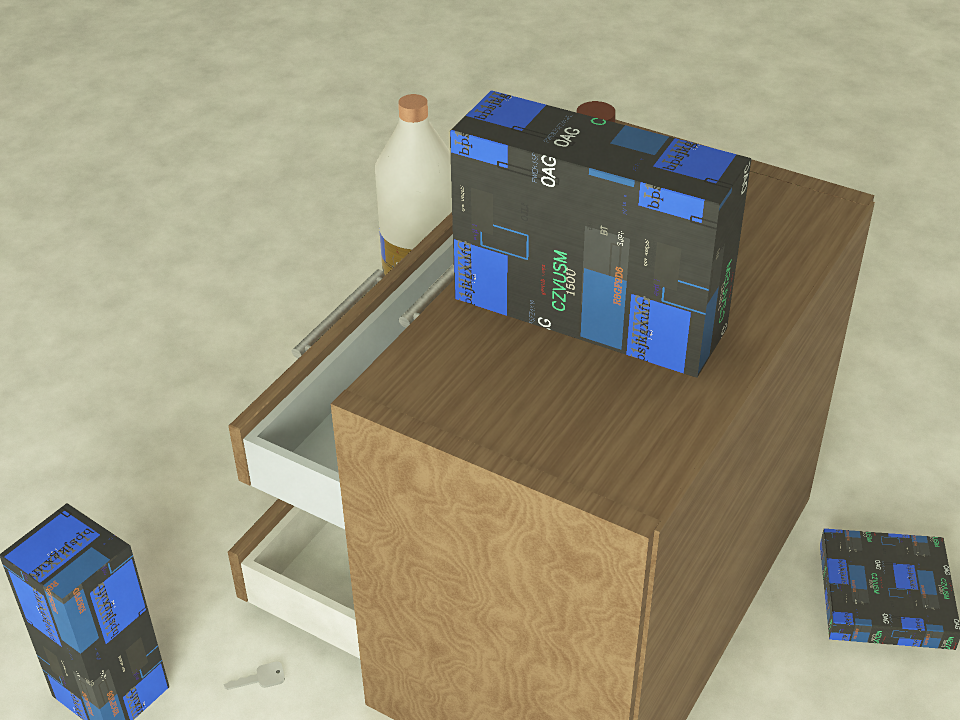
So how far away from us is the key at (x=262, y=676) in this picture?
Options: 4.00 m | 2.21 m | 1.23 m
1.23 m
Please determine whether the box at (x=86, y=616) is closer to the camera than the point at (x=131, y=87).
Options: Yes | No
Yes
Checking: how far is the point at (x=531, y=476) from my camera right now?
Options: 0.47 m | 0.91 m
0.91 m
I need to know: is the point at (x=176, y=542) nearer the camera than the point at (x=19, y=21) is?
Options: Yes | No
Yes
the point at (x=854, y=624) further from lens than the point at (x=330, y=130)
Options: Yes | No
No
